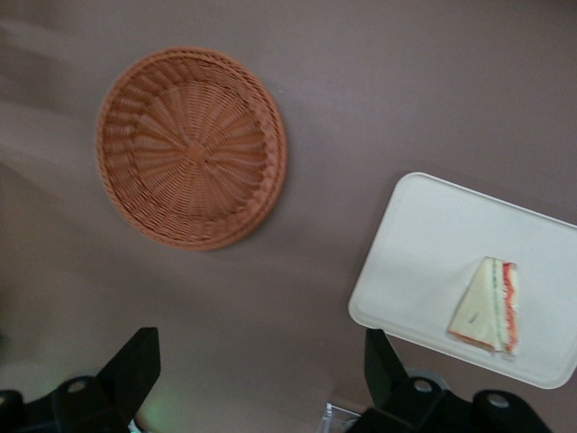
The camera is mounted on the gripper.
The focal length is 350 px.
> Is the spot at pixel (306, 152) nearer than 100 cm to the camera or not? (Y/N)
Y.
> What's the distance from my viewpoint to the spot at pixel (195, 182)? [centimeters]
I'd say 56.1 cm.
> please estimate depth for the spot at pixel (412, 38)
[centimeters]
50.1 cm or so.
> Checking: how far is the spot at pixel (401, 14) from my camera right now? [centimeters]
It's about 49.7 cm away.
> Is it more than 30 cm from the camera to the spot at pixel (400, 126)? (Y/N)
Y.
